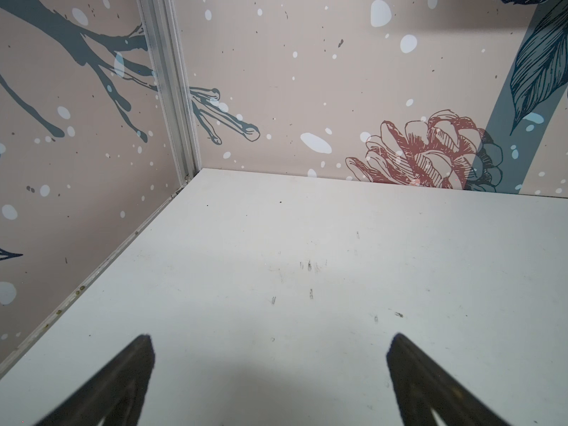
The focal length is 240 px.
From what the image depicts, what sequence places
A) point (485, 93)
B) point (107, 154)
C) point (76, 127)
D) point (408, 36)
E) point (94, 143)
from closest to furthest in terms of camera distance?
point (76, 127)
point (94, 143)
point (107, 154)
point (408, 36)
point (485, 93)

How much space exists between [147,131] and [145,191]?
0.322 ft

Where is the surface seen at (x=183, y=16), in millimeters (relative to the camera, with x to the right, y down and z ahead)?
(-171, -312, 389)

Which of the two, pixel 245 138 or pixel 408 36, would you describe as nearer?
pixel 408 36

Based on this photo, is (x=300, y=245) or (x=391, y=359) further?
(x=300, y=245)

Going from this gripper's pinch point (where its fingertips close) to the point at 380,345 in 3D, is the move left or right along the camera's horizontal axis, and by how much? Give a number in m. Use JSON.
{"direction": "right", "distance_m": 0.090}

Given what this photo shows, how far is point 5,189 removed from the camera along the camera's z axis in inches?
8.64

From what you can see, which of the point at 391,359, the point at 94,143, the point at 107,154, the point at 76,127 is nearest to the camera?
the point at 391,359

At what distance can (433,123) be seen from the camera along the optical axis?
430mm

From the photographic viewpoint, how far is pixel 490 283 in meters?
0.274

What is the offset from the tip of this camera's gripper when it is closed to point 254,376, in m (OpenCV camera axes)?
(-0.017, 0.073, 0.097)

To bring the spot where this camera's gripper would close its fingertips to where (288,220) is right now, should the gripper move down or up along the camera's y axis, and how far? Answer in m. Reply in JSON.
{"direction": "up", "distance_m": 0.039}

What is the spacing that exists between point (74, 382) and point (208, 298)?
117 millimetres

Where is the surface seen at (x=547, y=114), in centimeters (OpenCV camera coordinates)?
(41.3, -14.5, 40.4)

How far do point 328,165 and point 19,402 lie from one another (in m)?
0.485

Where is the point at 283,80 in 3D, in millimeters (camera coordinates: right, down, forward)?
(-2, -222, 424)

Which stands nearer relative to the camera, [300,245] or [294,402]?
[294,402]

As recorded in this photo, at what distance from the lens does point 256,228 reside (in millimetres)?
338

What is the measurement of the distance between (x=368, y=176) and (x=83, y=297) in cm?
47.7

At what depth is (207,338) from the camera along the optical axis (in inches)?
8.40

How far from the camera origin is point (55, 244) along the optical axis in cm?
27.1

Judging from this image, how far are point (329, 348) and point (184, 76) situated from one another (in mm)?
471

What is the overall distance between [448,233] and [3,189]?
20.24 inches

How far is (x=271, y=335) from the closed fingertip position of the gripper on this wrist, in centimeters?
13.5

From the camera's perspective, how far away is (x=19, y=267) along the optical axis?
0.237 metres

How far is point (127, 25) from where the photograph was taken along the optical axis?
0.339 m

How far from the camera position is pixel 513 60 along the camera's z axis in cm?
37.5
